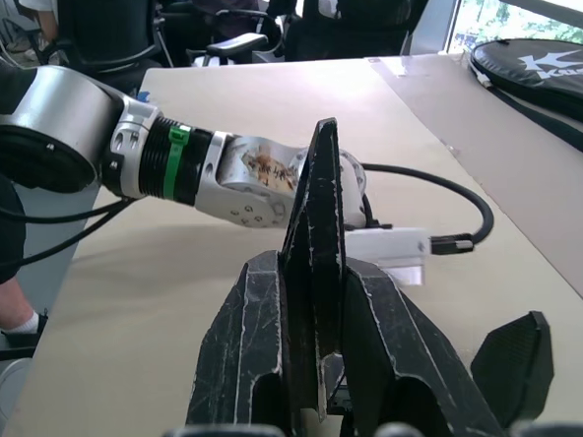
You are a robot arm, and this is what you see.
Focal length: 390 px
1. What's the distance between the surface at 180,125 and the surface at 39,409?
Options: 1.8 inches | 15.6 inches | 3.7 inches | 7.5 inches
7.5 inches
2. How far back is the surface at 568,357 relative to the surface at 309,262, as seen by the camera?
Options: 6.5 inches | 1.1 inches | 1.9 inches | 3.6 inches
6.5 inches
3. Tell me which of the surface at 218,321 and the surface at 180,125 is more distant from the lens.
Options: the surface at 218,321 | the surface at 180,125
the surface at 180,125
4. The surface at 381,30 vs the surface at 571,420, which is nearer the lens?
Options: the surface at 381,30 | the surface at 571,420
the surface at 571,420
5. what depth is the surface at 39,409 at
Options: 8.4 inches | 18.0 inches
8.4 inches
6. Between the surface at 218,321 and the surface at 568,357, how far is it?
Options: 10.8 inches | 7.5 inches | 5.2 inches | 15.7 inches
10.8 inches
